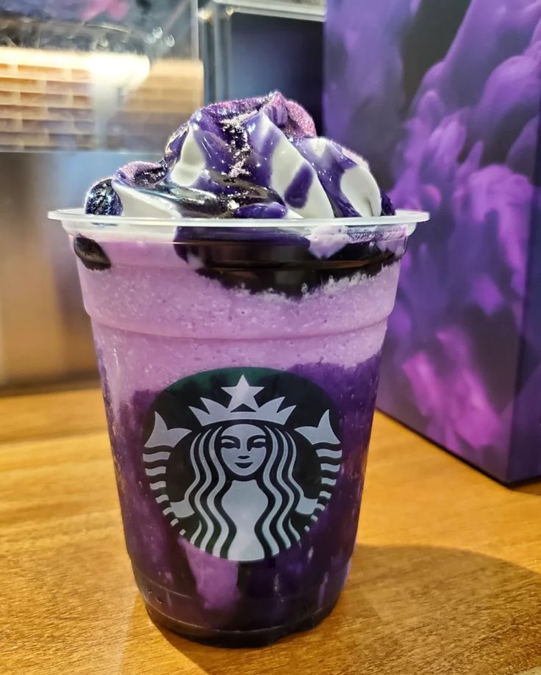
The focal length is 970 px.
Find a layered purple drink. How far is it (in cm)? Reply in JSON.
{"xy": [238, 363], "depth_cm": 24.2}
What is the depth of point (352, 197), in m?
0.259
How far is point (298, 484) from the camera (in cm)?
25.4
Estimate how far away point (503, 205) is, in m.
0.332
